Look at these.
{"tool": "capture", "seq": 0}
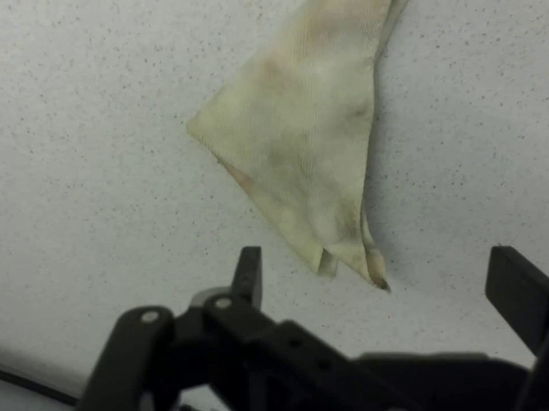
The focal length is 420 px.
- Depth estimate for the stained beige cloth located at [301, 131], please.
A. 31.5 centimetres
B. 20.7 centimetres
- A. 31.5 centimetres
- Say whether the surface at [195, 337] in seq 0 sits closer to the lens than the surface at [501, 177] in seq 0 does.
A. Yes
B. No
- A. Yes
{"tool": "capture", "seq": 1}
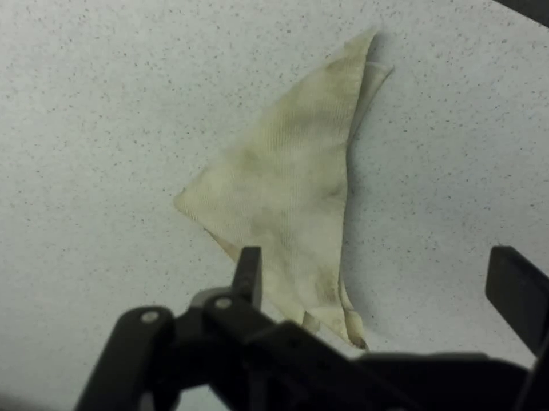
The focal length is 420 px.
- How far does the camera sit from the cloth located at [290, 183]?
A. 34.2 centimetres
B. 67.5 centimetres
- A. 34.2 centimetres
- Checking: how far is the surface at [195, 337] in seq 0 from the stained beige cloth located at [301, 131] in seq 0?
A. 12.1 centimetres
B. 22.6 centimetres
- B. 22.6 centimetres
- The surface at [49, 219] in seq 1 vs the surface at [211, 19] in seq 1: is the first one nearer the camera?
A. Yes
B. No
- B. No
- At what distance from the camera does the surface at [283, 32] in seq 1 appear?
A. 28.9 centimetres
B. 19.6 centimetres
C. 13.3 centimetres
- A. 28.9 centimetres
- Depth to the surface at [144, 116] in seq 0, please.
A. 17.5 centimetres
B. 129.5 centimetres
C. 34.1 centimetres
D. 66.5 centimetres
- C. 34.1 centimetres
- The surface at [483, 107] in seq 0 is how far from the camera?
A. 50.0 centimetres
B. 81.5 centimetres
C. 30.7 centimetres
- C. 30.7 centimetres
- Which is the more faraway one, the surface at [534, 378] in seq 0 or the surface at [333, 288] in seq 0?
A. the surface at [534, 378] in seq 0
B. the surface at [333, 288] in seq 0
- B. the surface at [333, 288] in seq 0
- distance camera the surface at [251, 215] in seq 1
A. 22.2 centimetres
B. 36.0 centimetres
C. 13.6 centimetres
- B. 36.0 centimetres
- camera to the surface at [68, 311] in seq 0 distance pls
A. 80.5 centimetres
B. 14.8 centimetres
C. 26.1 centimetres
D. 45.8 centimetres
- D. 45.8 centimetres
